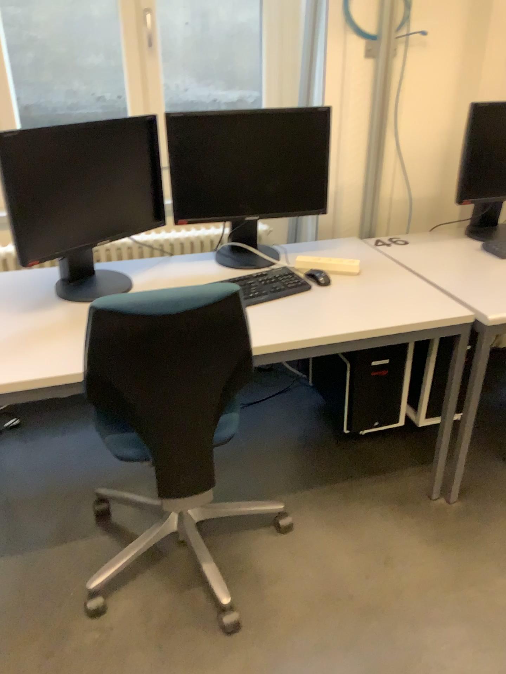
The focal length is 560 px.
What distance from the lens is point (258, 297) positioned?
177cm

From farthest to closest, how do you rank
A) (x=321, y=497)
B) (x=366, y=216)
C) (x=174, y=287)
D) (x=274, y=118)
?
(x=366, y=216)
(x=321, y=497)
(x=274, y=118)
(x=174, y=287)

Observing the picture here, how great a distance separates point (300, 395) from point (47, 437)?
1.12 meters

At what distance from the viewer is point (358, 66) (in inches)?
83.1

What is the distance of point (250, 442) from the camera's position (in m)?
2.27

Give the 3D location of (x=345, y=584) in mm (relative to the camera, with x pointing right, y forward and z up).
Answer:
(280, 1671, -764)

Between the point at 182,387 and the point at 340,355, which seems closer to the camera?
the point at 182,387

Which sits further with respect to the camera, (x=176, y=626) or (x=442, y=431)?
(x=442, y=431)

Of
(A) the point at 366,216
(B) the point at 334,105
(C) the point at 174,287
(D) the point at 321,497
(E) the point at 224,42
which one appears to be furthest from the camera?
(E) the point at 224,42

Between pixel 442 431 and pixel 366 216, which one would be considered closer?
pixel 442 431

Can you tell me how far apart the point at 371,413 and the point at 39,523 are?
1.21 metres

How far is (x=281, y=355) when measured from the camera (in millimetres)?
1522

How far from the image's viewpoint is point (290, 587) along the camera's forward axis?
1662mm

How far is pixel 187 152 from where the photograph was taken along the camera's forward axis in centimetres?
185

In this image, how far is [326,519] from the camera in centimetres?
190

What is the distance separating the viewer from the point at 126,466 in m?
2.14

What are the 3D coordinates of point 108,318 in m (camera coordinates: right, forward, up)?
(-0.31, 1.21, 0.02)

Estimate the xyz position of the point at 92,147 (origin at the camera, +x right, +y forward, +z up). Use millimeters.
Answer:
(-469, 1640, 536)

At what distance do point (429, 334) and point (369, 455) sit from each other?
71 cm

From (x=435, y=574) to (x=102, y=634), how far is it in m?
0.99

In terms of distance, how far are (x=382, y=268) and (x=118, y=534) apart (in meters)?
1.29

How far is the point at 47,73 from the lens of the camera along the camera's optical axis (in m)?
3.83

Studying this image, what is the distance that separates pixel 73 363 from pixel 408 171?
1.65 metres
